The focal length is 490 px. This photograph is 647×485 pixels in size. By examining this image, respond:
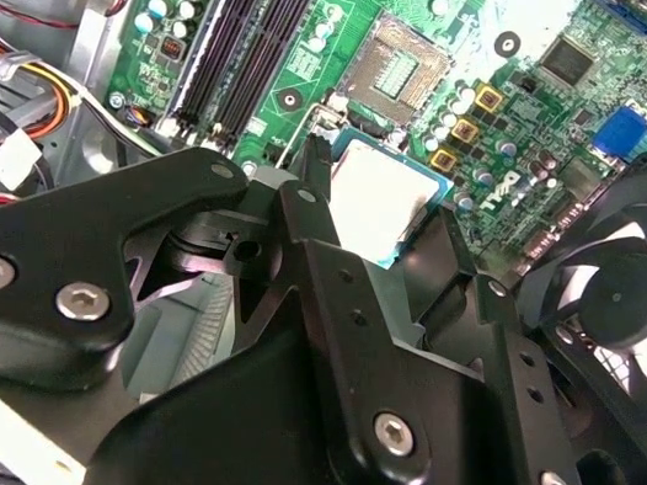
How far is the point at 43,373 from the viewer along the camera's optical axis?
6.3 centimetres

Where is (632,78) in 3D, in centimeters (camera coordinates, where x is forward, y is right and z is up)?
(22.5, 14.9, 7.9)

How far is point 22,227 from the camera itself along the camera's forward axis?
0.072m

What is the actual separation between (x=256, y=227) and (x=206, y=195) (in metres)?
0.015

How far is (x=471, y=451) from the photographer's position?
0.077 meters

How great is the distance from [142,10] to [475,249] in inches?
8.34

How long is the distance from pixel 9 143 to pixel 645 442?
0.214 m

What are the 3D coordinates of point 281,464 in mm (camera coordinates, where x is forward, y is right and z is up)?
(61, -5, -28)

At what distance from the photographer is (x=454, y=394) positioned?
8.6 cm

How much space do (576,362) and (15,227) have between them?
0.114 metres

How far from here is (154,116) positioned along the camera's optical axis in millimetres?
243

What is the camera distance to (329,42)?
223 millimetres

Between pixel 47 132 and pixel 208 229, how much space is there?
156mm

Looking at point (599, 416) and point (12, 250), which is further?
point (599, 416)

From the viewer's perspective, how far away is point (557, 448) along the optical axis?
77 mm

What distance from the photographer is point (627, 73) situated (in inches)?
8.80

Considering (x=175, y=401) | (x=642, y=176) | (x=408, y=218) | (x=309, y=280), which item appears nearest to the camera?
(x=175, y=401)

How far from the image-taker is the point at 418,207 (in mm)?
153

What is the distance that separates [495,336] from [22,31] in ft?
0.854

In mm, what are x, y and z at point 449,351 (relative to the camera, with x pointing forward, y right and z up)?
(115, 30, -26)

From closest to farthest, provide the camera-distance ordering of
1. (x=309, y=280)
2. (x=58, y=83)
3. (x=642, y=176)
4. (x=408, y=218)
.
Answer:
(x=309, y=280) → (x=408, y=218) → (x=642, y=176) → (x=58, y=83)

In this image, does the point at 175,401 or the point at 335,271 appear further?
the point at 335,271

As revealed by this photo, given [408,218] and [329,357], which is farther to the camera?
[408,218]
